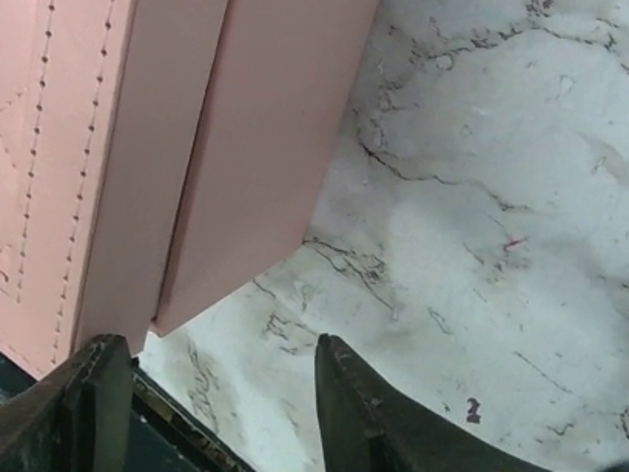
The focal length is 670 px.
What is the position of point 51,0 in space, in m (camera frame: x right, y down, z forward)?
(-0.045, -0.040, 0.111)

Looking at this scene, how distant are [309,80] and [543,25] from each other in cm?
6.2

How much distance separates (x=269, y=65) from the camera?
0.155 metres

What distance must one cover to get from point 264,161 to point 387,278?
0.229 feet

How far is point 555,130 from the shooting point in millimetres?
188

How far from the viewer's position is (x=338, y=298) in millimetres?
236

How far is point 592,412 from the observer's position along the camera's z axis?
20.7cm

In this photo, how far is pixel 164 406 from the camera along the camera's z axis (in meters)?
0.297

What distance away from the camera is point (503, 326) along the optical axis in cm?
21.1

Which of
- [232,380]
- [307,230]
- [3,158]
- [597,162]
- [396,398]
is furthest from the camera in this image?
[232,380]

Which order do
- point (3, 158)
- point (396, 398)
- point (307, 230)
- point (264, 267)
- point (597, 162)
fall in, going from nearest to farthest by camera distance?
1. point (396, 398)
2. point (3, 158)
3. point (597, 162)
4. point (264, 267)
5. point (307, 230)

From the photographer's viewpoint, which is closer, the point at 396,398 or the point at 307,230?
the point at 396,398

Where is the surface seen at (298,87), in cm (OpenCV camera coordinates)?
(-0.5, -3.8, 17.4)

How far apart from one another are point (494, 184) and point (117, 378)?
12.4 centimetres

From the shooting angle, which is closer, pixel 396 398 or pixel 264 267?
pixel 396 398

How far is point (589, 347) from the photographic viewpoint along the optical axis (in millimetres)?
201

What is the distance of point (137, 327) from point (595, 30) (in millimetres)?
135

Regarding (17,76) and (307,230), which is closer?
(17,76)

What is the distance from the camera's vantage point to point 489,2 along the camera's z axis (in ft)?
0.611

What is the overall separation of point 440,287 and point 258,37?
107 millimetres

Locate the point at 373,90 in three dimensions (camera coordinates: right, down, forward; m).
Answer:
(0.017, -0.044, 0.208)

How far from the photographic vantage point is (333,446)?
0.112m

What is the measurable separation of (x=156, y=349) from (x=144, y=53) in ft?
0.642
